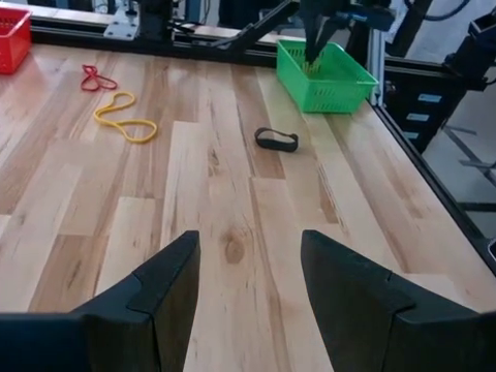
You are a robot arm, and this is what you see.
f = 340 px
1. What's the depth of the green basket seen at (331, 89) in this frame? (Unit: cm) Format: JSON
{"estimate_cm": 46.8}
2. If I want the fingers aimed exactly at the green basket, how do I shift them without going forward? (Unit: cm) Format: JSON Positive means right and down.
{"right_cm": 13.8, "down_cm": -2.7}
